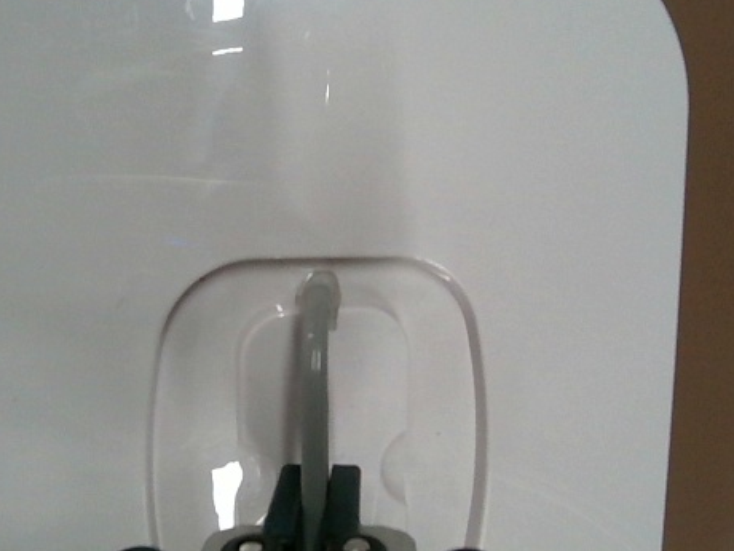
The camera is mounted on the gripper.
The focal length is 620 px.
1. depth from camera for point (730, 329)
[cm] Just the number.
49.6
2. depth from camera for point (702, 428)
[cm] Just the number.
50.0
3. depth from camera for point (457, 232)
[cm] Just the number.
17.3
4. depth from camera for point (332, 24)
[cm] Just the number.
15.9
